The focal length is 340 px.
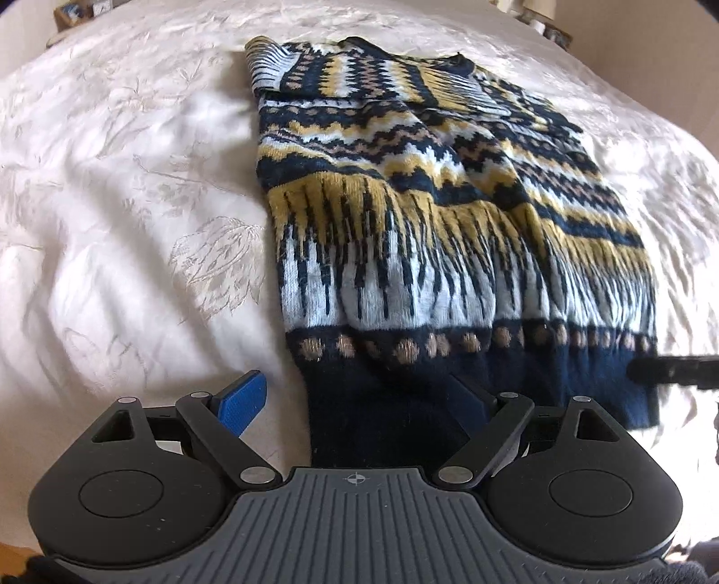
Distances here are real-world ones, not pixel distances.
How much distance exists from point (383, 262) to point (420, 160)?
10.0cm

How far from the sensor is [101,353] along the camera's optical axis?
12.9 centimetres

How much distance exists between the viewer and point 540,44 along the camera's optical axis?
811 mm

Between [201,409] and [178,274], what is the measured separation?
9.1cm

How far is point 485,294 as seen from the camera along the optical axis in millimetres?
186

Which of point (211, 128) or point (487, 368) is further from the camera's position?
point (211, 128)

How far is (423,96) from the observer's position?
28.8 centimetres

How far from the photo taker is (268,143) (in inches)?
7.60

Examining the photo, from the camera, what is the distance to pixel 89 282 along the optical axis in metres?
0.138

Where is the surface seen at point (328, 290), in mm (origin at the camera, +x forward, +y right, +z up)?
(161, -13, 4)

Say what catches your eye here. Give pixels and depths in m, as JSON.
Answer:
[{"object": "white bedspread", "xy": [112, 202], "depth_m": 0.164}]

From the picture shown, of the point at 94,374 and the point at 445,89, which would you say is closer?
the point at 94,374

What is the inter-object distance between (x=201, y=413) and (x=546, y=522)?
0.286 ft

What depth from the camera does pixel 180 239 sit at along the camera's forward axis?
158 millimetres

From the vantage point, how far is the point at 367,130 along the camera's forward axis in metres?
0.253

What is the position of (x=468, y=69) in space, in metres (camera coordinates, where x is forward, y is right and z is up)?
(0.388, 0.167, 0.339)

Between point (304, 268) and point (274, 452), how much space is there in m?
0.089

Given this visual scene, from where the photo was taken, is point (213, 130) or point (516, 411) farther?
point (213, 130)
